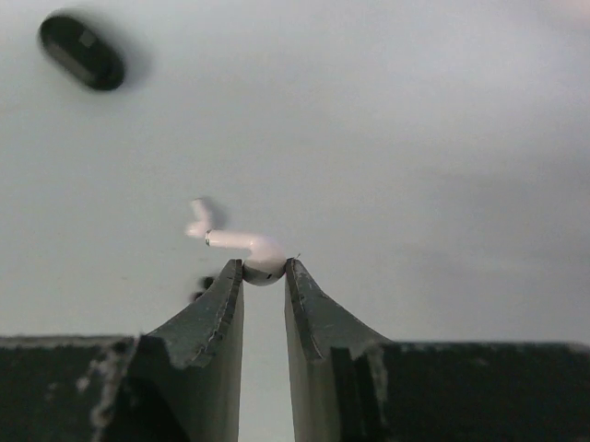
measured depth of pixel <258, 251>:
0.14 metres
pixel <304, 110> camera range:
0.35 metres
pixel <304, 296> z distance from camera:
0.10 metres
pixel <82, 20> depth value:
0.28 metres
